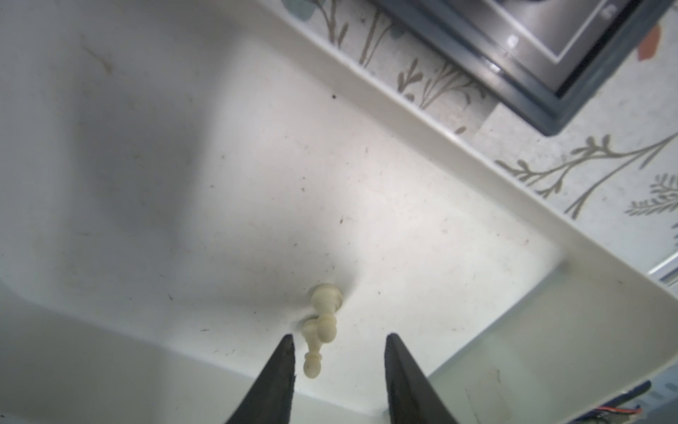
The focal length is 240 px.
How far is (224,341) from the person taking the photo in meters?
0.14

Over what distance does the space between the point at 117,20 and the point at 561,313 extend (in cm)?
21.1

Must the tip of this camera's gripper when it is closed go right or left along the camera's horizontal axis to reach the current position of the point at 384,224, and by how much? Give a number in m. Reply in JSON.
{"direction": "right", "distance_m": 0.021}

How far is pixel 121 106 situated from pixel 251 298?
0.09 metres

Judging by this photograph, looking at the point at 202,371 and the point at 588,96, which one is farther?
the point at 202,371

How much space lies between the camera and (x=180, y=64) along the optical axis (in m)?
0.08

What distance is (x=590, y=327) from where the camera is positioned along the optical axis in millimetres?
107

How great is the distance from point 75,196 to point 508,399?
0.23 m

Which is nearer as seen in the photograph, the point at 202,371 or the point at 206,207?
the point at 206,207

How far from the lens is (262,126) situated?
0.09 m

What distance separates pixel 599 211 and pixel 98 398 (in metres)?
0.26

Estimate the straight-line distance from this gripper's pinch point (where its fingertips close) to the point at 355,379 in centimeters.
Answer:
8.6

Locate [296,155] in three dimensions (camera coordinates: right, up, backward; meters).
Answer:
(-0.016, 0.021, -0.093)

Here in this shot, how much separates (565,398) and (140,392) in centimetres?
21.3

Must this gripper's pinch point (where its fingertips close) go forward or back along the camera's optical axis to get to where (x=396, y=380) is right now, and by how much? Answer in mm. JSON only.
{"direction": "back", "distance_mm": 17}

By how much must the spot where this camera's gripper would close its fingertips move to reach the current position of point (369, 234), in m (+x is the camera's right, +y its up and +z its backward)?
(0.014, 0.042, -0.014)

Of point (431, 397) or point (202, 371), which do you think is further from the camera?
point (202, 371)

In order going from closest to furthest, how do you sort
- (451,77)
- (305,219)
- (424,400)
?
(424,400), (451,77), (305,219)

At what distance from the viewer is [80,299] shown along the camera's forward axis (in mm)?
128

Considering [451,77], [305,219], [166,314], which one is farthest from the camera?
[166,314]

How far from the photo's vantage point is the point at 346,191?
0.325ft

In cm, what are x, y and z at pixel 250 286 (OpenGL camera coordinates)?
(-4.6, -3.5, -12.3)

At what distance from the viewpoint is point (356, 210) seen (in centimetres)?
10.3

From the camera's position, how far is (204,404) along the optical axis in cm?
13.9

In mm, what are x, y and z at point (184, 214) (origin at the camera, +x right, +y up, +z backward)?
(-68, -1, -104)

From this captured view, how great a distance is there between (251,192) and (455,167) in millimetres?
83

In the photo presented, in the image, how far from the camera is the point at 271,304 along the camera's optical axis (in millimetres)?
128
